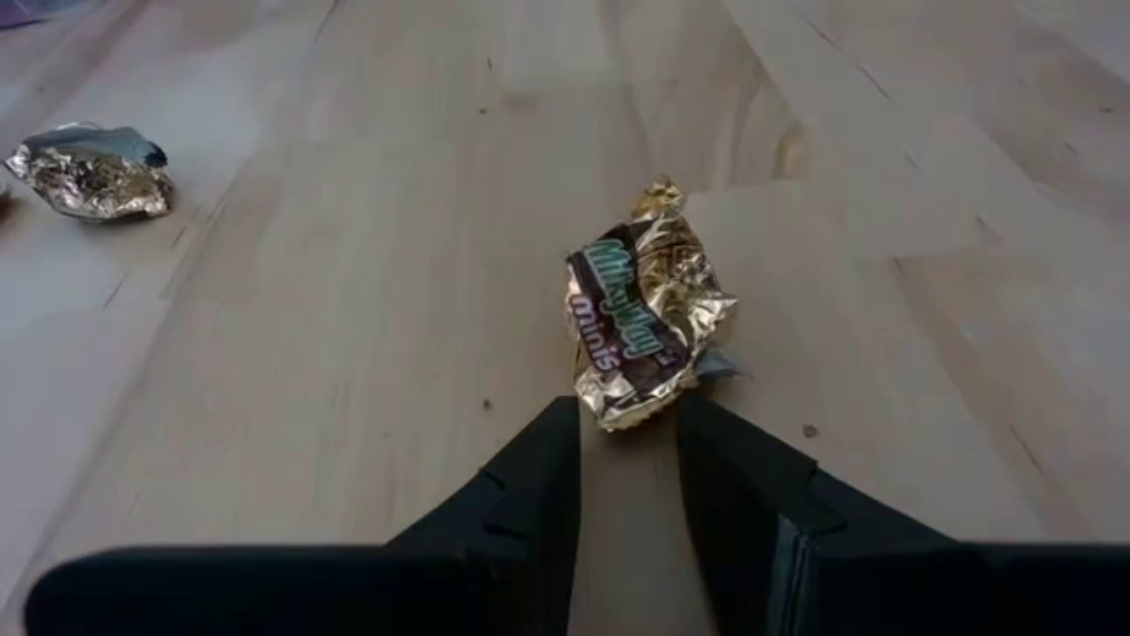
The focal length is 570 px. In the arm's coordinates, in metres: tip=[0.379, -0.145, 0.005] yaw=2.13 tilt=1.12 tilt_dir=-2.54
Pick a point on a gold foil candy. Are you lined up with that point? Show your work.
Gold foil candy: at (640, 327)
Going straight down, the gripper lands at: (621, 422)
Offset right in the picture: about 0.005 m
Offset up in the picture: about 0.013 m
Picture right, in the arm's axes = (cos(yaw), sin(yaw)) = (cos(2.13), sin(2.13)) = (-0.531, 0.848)
Picture up, in the arm's axes = (-sin(yaw), cos(yaw)) = (-0.848, -0.531)
Move = offset right * picture right + offset up * picture up = 0.005 * (-0.531, 0.848) + 0.013 * (-0.848, -0.531) = (-0.014, -0.003) m
New position = tip + move = (0.379, -0.145) + (-0.014, -0.003) = (0.365, -0.148) m
Length of the move = sqrt((-0.014)^2 + (-0.003)^2) = 0.014 m
Lined up (within 0.02 m)? 0.014 < 0.02, so yes
